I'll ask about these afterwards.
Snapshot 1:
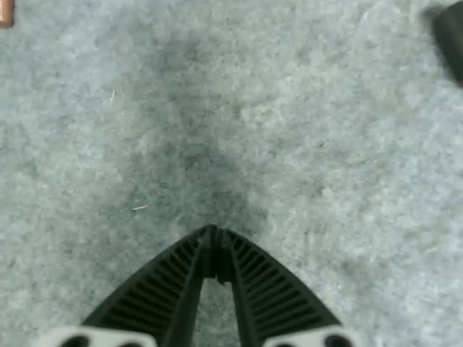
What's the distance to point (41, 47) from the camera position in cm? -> 17.4
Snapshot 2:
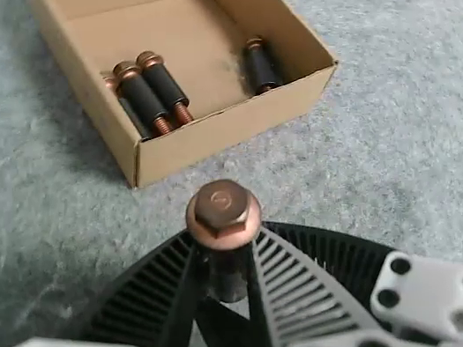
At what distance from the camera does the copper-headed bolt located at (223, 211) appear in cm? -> 10.2
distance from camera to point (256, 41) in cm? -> 30.7
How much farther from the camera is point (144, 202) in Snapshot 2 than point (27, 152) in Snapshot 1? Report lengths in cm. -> 7.7
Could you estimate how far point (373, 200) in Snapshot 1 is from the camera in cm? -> 13.7
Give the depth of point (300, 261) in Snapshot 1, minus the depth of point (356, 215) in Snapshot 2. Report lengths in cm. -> -13.1
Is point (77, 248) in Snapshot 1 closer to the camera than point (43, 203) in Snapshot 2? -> yes
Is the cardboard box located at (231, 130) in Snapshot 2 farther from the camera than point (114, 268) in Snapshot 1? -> yes
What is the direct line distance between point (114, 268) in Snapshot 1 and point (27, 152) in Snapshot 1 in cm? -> 7.5
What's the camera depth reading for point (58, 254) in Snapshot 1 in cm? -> 14.8
